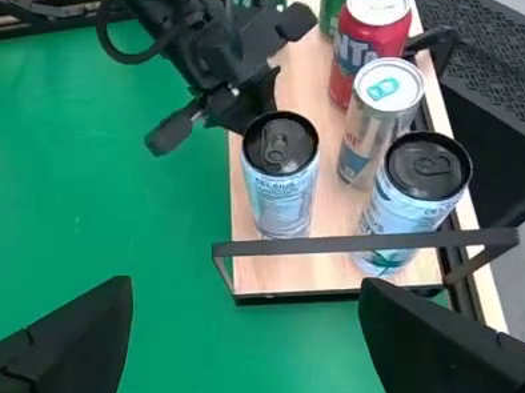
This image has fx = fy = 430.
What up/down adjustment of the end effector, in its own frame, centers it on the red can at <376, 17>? 9.0 centimetres up
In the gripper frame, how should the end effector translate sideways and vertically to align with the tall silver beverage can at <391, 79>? 13.5 centimetres to the right / 4.1 centimetres up
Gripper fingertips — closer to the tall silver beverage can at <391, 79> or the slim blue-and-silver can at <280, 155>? The slim blue-and-silver can
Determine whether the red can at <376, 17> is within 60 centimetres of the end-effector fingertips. Yes
